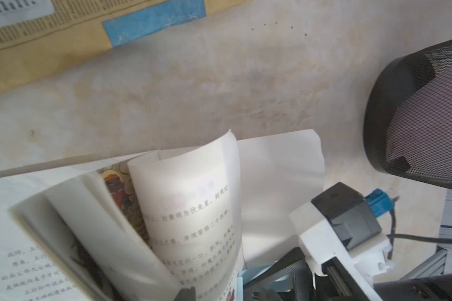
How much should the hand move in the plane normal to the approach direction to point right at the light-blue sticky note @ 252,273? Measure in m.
It's 0.035 m to the right and 0.098 m down.
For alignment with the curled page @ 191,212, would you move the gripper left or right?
Going by the photo, left.
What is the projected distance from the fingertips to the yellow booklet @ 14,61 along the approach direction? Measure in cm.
Close to 9.8 cm.
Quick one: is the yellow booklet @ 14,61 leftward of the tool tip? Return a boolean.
True
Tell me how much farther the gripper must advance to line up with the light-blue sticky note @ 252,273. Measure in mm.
88 mm in the pointing direction.
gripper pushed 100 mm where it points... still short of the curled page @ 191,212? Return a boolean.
False
